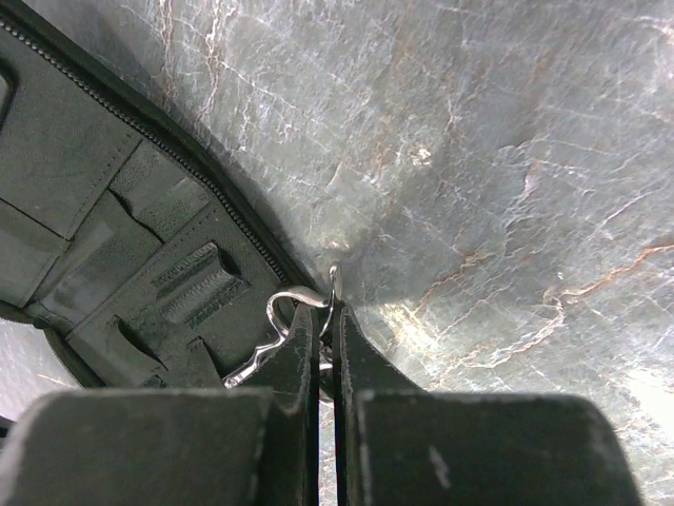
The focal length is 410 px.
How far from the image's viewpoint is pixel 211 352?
0.203 m

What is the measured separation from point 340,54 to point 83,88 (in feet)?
0.279

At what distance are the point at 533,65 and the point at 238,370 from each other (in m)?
0.170

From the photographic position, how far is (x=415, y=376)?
159 mm

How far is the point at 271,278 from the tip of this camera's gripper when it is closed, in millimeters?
28

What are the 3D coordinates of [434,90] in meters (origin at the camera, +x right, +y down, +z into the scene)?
(0.026, -0.043, 0.107)

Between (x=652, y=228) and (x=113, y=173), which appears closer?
(x=652, y=228)

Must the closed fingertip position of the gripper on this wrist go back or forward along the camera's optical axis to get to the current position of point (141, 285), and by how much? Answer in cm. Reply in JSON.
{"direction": "forward", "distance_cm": 5.1}

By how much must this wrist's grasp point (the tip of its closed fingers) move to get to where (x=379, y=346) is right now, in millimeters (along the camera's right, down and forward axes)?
(19, 15, 11)

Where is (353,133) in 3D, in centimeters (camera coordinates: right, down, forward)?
(0.5, -3.6, 12.3)

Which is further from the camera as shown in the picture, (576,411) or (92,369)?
(92,369)

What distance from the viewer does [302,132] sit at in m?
0.130

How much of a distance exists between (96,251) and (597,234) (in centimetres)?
20.4

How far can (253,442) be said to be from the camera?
0.105 ft

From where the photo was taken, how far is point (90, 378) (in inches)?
10.97

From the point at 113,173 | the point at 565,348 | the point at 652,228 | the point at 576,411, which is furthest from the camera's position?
the point at 113,173

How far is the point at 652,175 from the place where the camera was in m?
0.095

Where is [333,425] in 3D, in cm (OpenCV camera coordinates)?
(0.0, 1.8, 4.4)

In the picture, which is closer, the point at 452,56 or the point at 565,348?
the point at 452,56

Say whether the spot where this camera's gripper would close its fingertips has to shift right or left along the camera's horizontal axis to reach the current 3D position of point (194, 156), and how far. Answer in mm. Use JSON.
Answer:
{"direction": "left", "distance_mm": 48}

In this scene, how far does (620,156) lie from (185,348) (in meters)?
0.198

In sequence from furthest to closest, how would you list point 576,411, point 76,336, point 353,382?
1. point 76,336
2. point 353,382
3. point 576,411

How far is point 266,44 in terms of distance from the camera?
12.1cm

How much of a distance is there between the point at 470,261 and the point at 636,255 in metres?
0.042

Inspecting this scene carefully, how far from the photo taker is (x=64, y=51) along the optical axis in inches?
4.97

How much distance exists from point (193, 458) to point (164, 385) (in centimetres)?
24.2

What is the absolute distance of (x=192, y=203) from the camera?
16.0 cm
